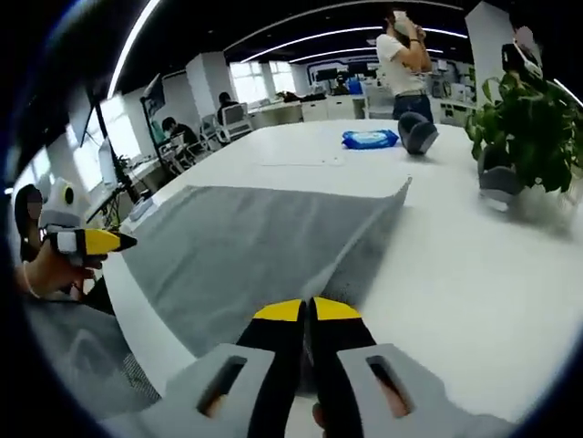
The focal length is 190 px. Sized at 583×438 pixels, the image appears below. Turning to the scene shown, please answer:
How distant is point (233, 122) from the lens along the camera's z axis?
2.812 meters

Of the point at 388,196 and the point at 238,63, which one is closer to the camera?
the point at 388,196

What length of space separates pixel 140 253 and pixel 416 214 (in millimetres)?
583

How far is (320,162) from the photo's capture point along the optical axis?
0.506m

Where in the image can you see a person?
[401,55]

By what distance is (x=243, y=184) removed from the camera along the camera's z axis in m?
0.492

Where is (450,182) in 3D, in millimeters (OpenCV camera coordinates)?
(324, -68, 325)

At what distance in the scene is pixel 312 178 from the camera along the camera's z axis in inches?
17.34

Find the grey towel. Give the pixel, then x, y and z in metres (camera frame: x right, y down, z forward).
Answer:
(264, 251), at (-0.054, 0.055, 0.275)

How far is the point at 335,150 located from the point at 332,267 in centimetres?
42.9

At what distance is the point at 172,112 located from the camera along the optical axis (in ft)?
11.210

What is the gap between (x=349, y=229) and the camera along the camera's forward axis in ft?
0.923

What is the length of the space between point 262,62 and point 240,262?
274.99 inches

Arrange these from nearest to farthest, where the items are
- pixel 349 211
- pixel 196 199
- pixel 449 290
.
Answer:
1. pixel 449 290
2. pixel 349 211
3. pixel 196 199

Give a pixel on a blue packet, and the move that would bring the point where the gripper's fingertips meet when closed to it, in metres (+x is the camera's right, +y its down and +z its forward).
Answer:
(369,139), offset (0.196, -0.283, 0.408)

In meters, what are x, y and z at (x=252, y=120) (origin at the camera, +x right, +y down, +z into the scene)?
(-0.865, -1.636, 3.058)

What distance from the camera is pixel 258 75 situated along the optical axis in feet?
16.254

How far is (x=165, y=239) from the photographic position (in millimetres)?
356

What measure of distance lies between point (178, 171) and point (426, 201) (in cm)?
259.0

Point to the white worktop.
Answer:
(474, 274)

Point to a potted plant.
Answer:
(528, 119)

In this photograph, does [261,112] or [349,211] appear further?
[261,112]
